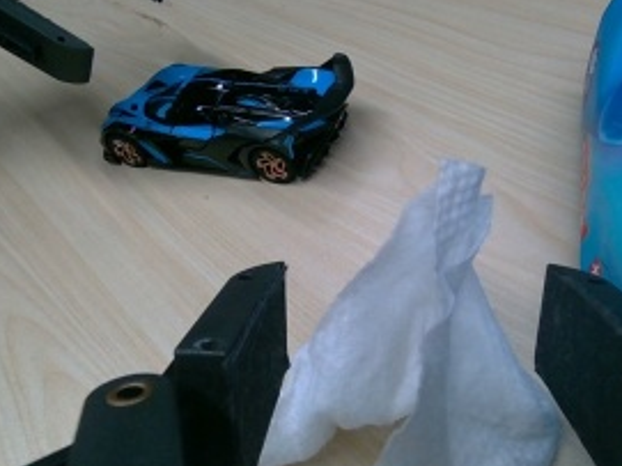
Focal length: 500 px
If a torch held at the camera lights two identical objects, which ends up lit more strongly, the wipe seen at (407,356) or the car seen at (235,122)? The wipe
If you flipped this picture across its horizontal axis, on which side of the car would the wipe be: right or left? Right
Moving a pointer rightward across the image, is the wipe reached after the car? Yes
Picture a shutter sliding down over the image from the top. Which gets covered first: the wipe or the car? The car
